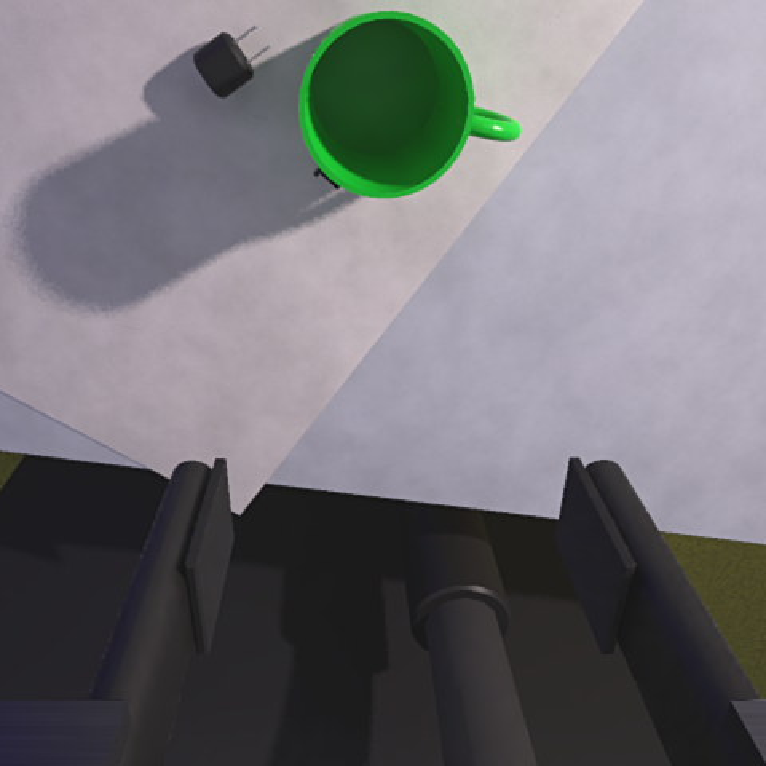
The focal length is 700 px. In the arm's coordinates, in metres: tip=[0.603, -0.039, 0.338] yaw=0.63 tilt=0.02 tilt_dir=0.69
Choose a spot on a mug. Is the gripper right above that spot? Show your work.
Mug: pixel (391, 106)
Spot straight below the gripper: (352, 159)
Error right in the picture ≈ 0.024 m
Error up in the picture ≈ 0.032 m
Picture right, in the arm's axes = (cos(yaw), sin(yaw)) = (cos(0.63), sin(0.63)) = (0.808, 0.589)
Picture up, in the arm's axes = (-sin(yaw), cos(yaw)) = (-0.589, 0.808)
Move = error right * picture right + error up * picture up = 0.024 * (0.808, 0.589) + 0.032 * (-0.589, 0.808) = (0.001, 0.040) m
Target = tip + move = (0.603, -0.039) + (0.001, 0.040) = (0.604, 0.001) m
Distance to move = sqrt(0.001^2 + 0.040^2) = 0.040 m
Lined up (within 0.02 m)? 0.040 >= 0.02, so no
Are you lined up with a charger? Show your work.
Charger: pixel (225, 64)
Spot straight below the gripper: (352, 159)
Error right in the picture ≈ -0.073 m
Error up in the picture ≈ 0.057 m
Picture right, in the arm's axes = (cos(yaw), sin(yaw)) = (cos(0.63), sin(0.63)) = (0.808, 0.589)
Picture up, in the arm's axes = (-sin(yaw), cos(yaw)) = (-0.589, 0.808)
Move = error right * picture right + error up * picture up = -0.073 * (0.808, 0.589) + 0.057 * (-0.589, 0.808) = (-0.093, 0.003) m
Target = tip + move = (0.603, -0.039) + (-0.093, 0.003) = (0.510, -0.036) m
Distance to move = sqrt((-0.093)^2 + 0.003^2) = 0.093 m
Lined up (within 0.02 m)? 0.093 >= 0.02, so no
